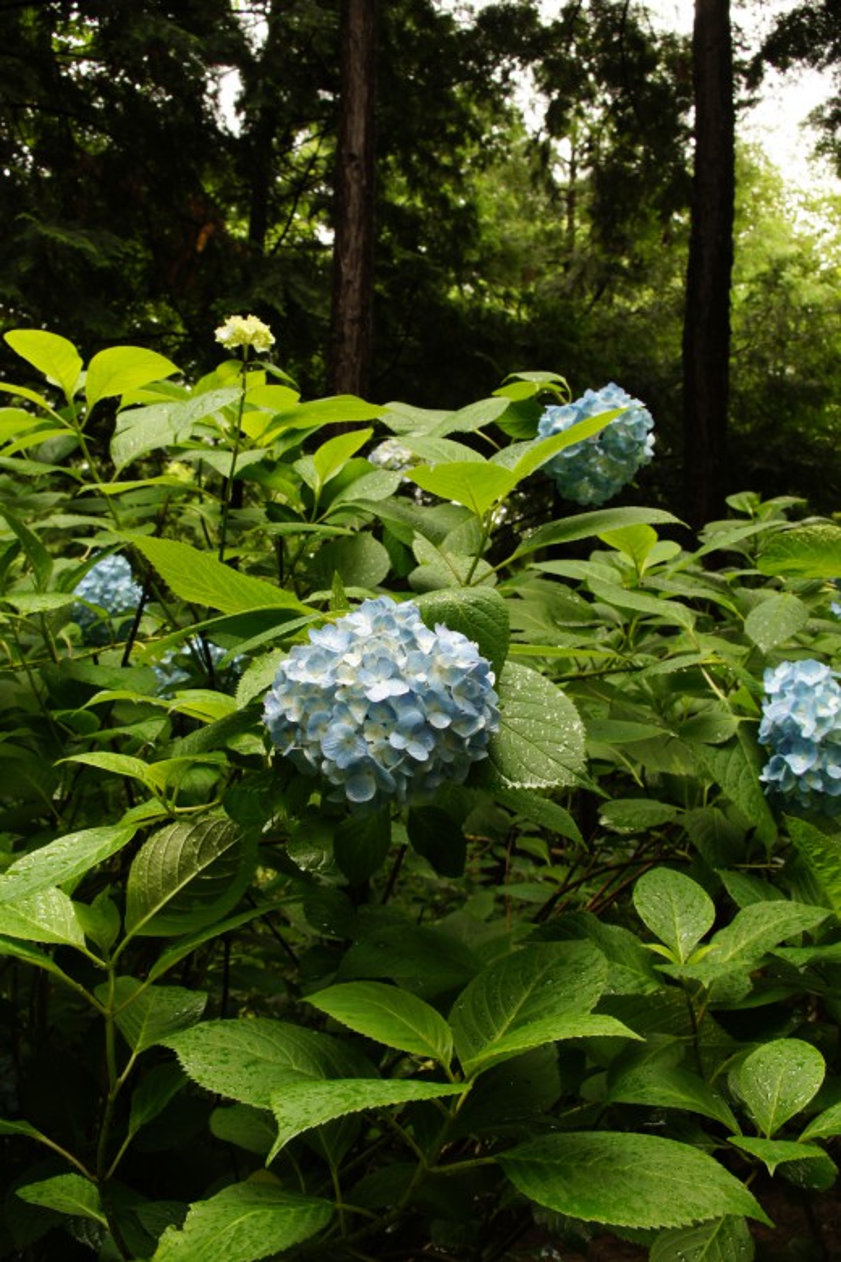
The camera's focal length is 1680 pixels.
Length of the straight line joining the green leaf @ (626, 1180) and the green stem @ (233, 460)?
0.706 m.
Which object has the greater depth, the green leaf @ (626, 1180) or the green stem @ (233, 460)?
The green stem.
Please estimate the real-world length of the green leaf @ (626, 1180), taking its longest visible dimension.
0.149 m.
